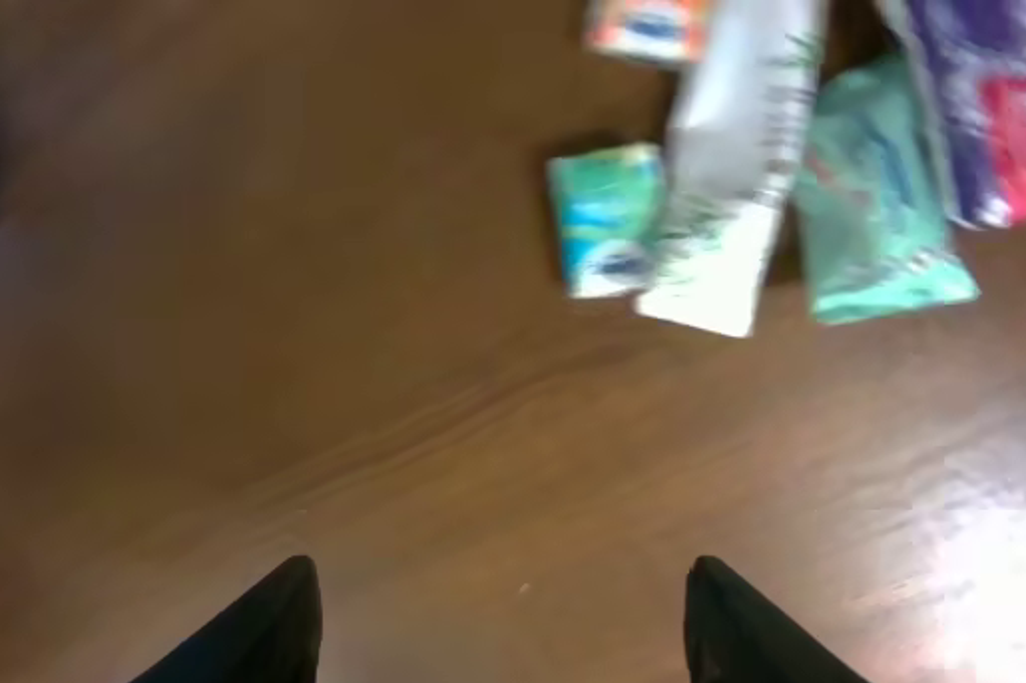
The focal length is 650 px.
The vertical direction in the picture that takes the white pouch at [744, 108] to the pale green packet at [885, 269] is down.
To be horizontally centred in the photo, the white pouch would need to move left.
